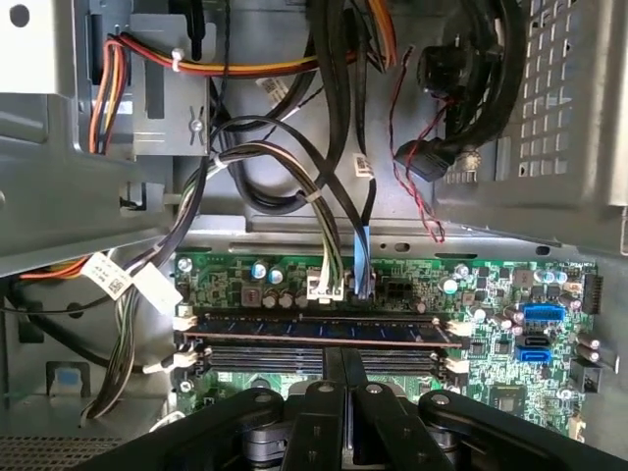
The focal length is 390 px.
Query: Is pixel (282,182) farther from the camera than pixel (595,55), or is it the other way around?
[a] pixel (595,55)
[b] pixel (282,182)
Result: b
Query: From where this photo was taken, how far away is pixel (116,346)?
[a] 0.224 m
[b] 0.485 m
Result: a
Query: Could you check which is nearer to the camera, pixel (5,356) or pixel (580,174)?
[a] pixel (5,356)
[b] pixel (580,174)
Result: b
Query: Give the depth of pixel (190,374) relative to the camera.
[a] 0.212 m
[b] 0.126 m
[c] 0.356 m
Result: a
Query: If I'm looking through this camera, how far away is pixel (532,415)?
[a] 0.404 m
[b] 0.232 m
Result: b
